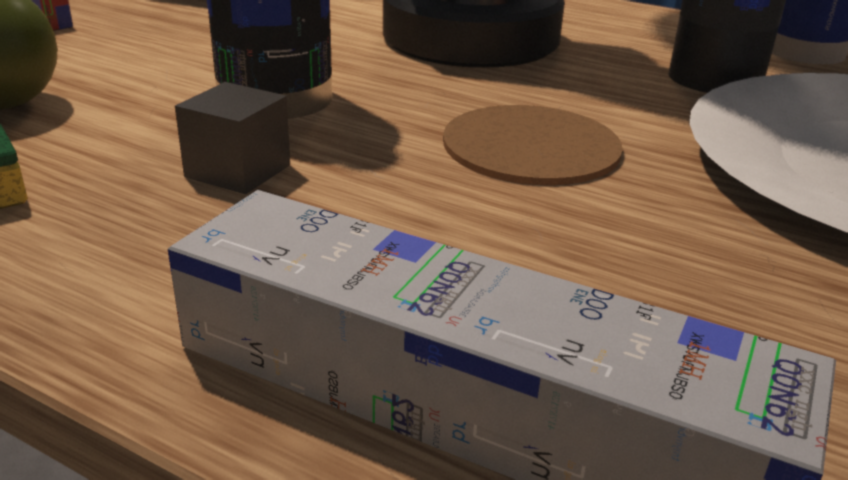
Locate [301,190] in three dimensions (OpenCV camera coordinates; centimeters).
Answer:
(-5.7, -2.3, 37.7)

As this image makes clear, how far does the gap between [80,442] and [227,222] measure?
0.082 m

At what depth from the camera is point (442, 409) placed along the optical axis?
0.756 feet

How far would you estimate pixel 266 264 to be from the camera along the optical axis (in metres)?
0.248

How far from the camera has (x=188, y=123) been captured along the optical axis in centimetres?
36.8

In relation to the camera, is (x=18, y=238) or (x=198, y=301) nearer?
(x=198, y=301)

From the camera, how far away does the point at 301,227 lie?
0.268 m

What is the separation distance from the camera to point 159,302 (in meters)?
0.298

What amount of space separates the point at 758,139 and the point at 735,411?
26.5 centimetres

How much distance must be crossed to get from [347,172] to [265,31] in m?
0.092

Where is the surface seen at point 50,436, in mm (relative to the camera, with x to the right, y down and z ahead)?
(-121, 64, 262)

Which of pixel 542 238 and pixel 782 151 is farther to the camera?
pixel 782 151

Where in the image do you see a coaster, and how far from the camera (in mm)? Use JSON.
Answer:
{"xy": [532, 145], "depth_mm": 420}

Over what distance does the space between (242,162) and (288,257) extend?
0.125m

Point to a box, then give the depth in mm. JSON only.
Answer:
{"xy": [494, 353], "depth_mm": 215}

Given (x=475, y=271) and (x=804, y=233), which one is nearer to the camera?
(x=475, y=271)

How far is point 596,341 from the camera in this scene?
0.724 ft

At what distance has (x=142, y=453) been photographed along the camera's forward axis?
236 millimetres

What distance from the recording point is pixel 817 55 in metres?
0.561
